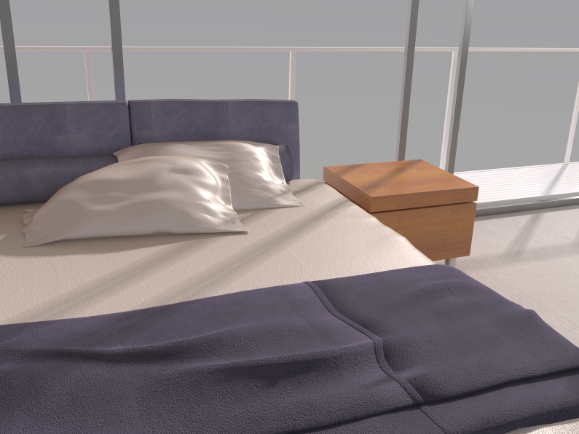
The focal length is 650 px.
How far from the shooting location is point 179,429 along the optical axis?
4.58ft

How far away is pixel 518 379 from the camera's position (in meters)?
1.60

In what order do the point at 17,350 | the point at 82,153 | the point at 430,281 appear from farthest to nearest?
1. the point at 82,153
2. the point at 430,281
3. the point at 17,350

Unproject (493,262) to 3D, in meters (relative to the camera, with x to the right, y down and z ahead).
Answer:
(1.21, 0.27, 3.77)

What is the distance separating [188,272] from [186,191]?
0.50 metres

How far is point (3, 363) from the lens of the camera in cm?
162

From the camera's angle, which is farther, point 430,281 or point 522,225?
point 522,225

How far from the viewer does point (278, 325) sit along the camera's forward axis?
1.80 m

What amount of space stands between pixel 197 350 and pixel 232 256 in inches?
28.4

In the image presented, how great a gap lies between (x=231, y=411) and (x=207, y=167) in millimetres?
1522

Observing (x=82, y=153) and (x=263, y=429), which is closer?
(x=263, y=429)

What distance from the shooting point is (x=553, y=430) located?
145cm

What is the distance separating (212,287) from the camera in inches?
82.7

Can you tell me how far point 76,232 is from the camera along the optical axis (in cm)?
241

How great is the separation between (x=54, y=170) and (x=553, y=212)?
3495mm

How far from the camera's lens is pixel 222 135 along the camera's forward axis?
3.19 m

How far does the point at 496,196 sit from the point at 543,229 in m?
0.50

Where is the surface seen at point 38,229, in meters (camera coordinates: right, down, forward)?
(-0.93, 0.05, 2.46)

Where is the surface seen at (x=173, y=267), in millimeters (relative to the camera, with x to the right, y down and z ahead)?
(-398, 175, 2243)

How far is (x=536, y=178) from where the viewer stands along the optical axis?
5224 mm

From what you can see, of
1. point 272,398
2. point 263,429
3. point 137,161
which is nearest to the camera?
point 263,429

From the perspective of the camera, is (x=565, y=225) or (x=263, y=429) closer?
(x=263, y=429)

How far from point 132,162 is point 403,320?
4.66ft
